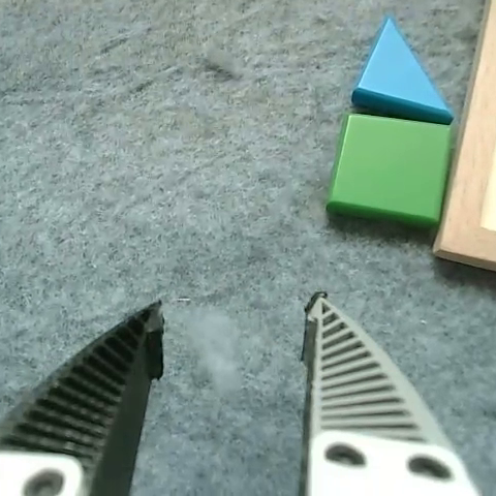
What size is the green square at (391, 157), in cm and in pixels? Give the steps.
Real size ≈ 3.5 cm
Edge pixels: (382, 218), (397, 119)
Apparent size = √((397 - 382)² + (218 - 119)²) = 100 px
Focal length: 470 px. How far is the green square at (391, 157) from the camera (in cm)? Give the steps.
Distance = focal length · real size / apparent size = 470 · 3.5 / 100 = 16.4 cm
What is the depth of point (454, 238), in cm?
14.5
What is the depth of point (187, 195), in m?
0.177
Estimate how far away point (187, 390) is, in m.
0.160
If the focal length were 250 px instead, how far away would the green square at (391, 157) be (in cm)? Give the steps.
Distance = focal length · real size / apparent size = 250 · 3.5 / 100 = 8.8 cm
